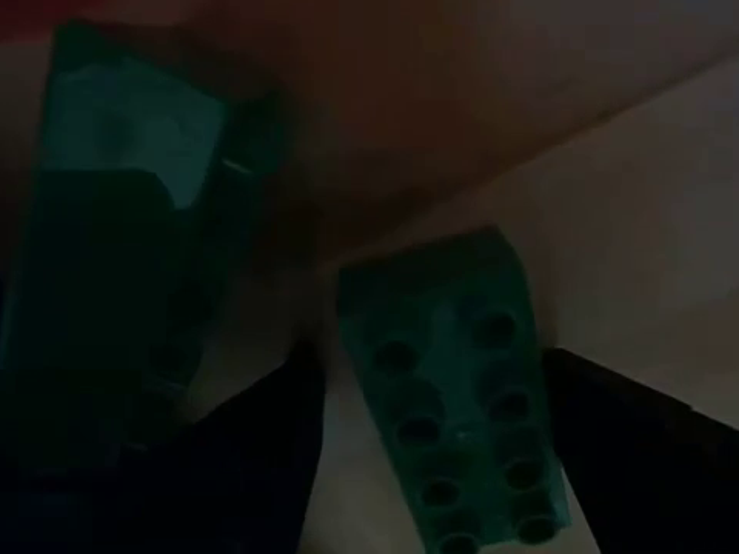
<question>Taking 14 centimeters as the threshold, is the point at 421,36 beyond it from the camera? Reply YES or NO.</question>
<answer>NO</answer>
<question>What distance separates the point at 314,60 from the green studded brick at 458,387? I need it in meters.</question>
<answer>0.060</answer>
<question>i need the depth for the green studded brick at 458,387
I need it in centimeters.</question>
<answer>8.8</answer>
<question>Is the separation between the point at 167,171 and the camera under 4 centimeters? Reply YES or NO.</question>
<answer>NO</answer>
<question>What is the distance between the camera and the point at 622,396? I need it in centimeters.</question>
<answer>7.6</answer>
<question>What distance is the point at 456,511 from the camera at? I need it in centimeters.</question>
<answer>9.8</answer>
